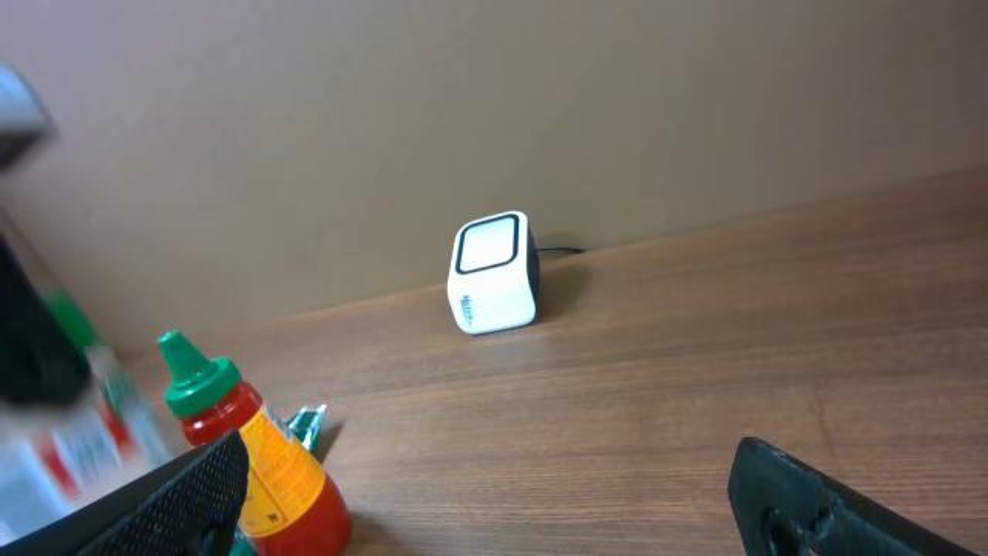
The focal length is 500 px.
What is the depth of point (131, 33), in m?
0.637
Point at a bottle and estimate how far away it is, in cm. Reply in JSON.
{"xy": [294, 515], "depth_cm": 30.9}
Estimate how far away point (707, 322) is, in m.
0.427
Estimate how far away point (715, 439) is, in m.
0.318
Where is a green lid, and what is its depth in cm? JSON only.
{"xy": [204, 377], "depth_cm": 28.5}
